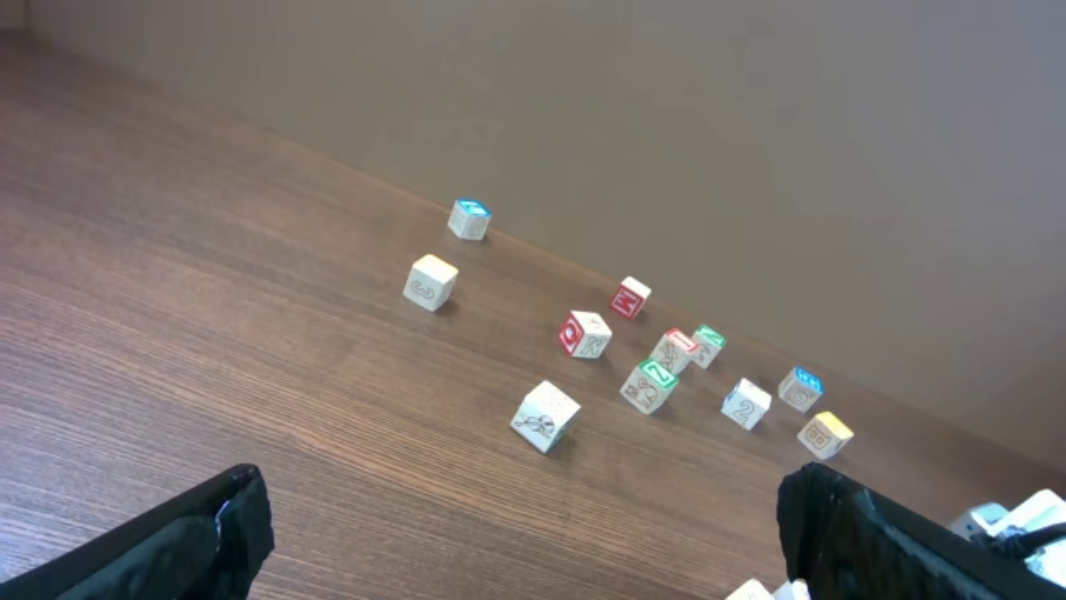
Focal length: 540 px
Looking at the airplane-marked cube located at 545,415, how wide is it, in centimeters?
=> About 3.3 cm, judging by the image.
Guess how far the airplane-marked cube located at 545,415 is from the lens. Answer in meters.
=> 0.350 m or so.
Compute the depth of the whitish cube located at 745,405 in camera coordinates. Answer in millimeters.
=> Close to 484 mm.
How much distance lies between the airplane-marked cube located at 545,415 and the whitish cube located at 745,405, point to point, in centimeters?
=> Just about 22.7 cm.
